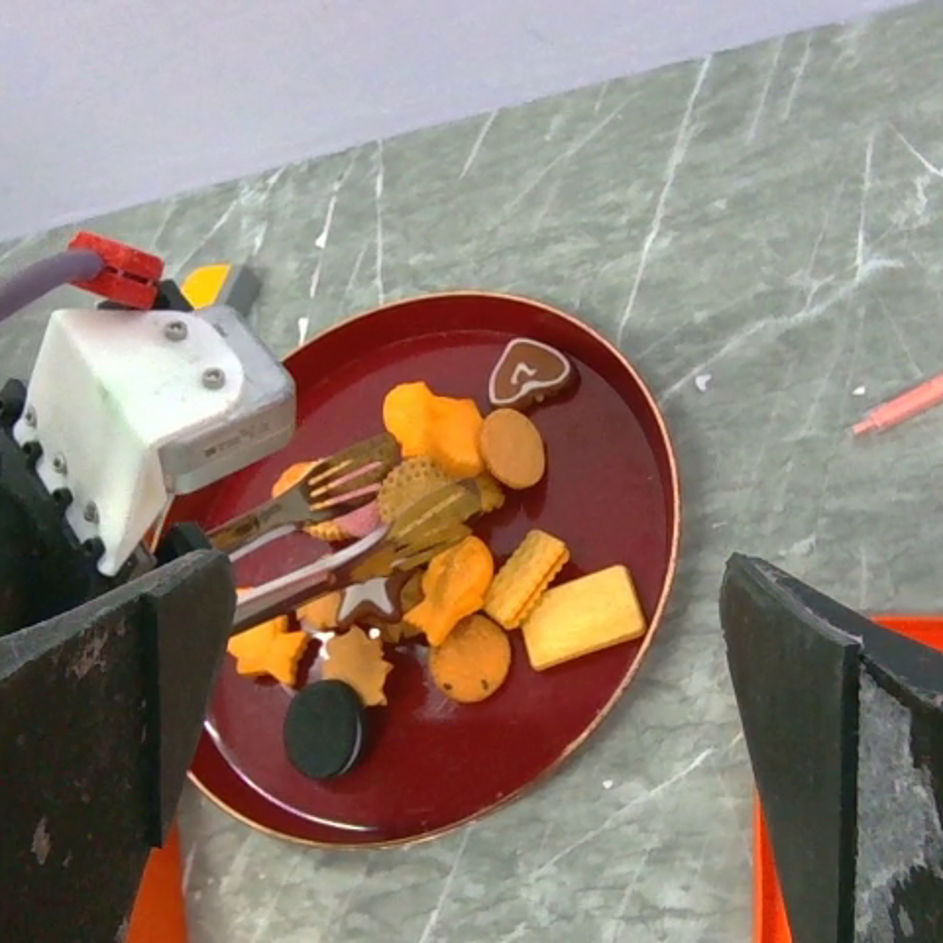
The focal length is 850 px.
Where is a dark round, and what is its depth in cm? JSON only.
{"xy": [329, 712], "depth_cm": 40.2}
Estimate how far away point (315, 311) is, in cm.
57.3
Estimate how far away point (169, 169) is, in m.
0.69
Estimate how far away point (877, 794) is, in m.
0.09
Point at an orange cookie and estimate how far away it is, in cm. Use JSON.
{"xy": [472, 657], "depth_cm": 40.2}
